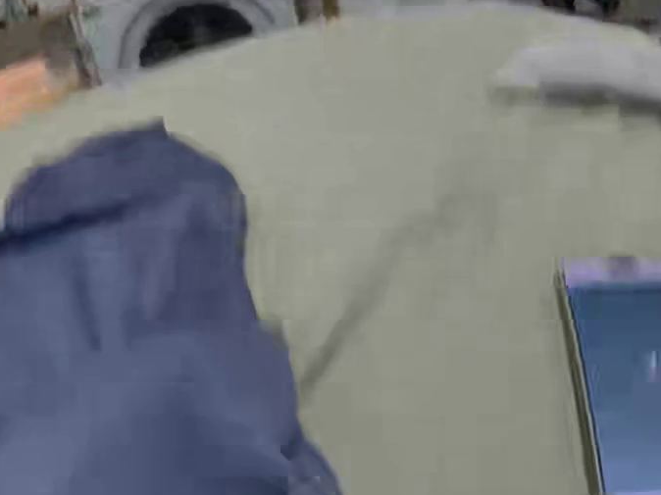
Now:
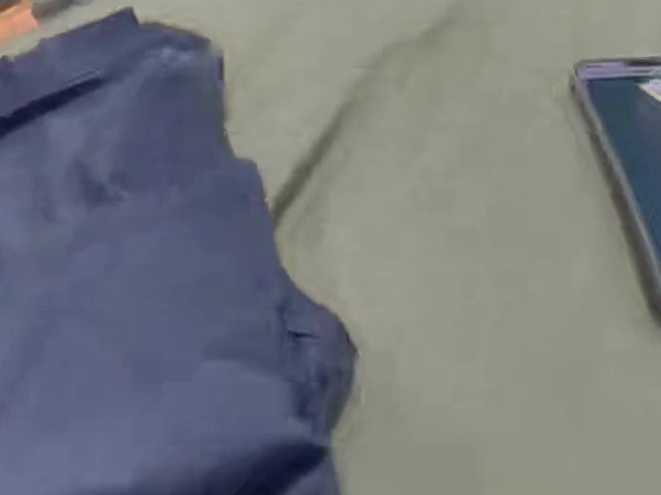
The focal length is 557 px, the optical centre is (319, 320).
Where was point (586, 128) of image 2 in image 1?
[564, 329]
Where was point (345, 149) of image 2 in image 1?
[361, 333]
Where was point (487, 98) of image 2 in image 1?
[483, 290]
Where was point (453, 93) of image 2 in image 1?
[455, 281]
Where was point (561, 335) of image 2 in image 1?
out of view
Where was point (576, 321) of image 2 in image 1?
out of view
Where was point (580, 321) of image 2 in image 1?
out of view
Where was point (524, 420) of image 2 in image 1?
out of view
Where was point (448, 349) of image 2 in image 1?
out of view
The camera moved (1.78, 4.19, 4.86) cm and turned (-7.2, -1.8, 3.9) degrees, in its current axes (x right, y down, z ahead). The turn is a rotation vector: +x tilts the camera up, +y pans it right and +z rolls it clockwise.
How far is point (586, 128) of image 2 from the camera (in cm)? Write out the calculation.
Match in image 1: (564, 329)
Lens distortion: too large to triangulate
Depth by eye: about 20.0 cm
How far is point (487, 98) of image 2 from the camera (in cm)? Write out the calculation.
Match in image 1: (483, 290)
Lens distortion: too large to triangulate
Depth by eye: about 23.1 cm
